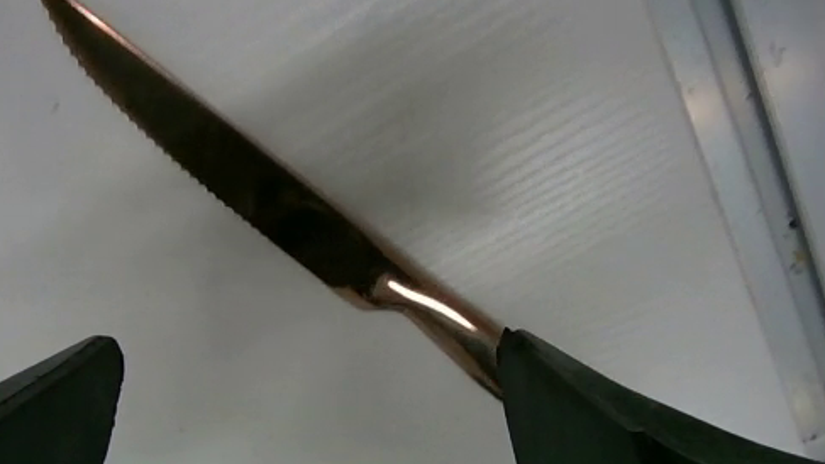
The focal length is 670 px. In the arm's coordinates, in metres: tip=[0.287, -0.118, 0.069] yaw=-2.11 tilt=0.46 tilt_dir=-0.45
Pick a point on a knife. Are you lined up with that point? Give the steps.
Knife: at (231, 178)
Spot straight below the gripper: (321, 261)
Gap right in the image: about -0.024 m
Gap up in the image: about 0.025 m
Image right, in the arm's axes = (cos(yaw), sin(yaw)) = (cos(-2.11), sin(-2.11)) = (-0.513, -0.858)
Image up, in the arm's axes = (-sin(yaw), cos(yaw)) = (0.858, -0.513)
Move = gap right * image right + gap up * image up = -0.024 * (-0.513, -0.858) + 0.025 * (0.858, -0.513) = (0.034, 0.008) m
Goal = tip + move = (0.287, -0.118) + (0.034, 0.008) = (0.321, -0.110) m
Distance to move = sqrt(0.034^2 + 0.008^2) = 0.035 m
Lined up (within 0.02 m)? 0.035 >= 0.02, so no
